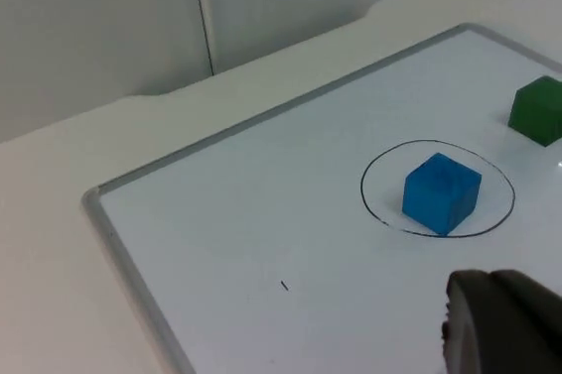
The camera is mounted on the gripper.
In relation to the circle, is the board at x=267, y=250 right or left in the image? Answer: Left
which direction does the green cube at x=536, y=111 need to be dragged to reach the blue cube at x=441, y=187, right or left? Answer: Left
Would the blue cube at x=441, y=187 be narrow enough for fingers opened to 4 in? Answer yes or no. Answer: Yes
